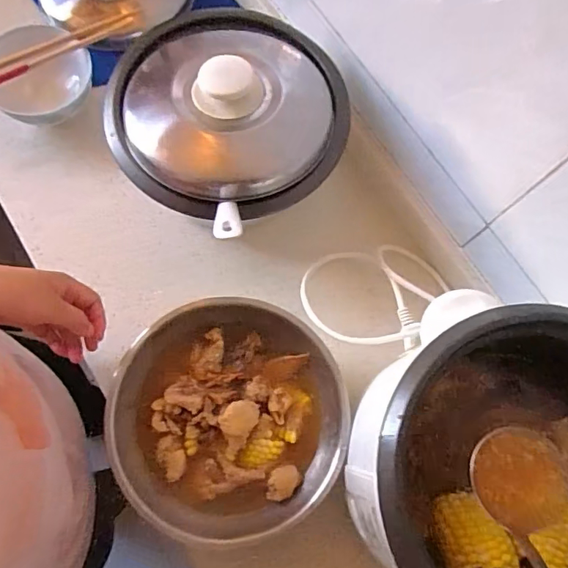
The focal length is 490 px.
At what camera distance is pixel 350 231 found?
59.4 cm

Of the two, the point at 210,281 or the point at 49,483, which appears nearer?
the point at 49,483

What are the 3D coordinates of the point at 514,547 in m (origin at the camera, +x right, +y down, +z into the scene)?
(0.167, 0.191, 0.360)

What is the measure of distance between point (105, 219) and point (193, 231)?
0.107 meters

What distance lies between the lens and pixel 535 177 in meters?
0.399

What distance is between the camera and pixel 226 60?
0.450 m

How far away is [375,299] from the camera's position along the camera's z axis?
57.2 cm

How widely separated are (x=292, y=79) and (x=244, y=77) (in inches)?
3.18

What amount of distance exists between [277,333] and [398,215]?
20.7cm

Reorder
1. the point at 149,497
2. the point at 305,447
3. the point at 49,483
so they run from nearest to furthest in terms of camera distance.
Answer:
the point at 49,483 < the point at 149,497 < the point at 305,447

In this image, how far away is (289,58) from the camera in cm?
51.4

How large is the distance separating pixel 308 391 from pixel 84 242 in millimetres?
312

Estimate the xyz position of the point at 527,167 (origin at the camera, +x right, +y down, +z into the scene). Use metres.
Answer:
(0.197, -0.094, 0.403)

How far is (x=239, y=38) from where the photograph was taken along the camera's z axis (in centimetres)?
51.8

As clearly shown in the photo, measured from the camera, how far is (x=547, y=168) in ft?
1.262

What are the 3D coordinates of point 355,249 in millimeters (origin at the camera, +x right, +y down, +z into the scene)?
(84, -40, 575)

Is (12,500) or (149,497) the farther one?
(149,497)

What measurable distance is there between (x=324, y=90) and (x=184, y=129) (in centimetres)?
15.4

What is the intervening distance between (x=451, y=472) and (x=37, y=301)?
0.374 meters

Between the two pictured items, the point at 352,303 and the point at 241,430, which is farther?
the point at 352,303

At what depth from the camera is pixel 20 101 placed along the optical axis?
0.547 m

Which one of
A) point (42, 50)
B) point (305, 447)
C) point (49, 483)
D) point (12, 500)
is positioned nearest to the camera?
point (12, 500)

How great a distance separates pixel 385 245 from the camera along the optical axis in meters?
0.572
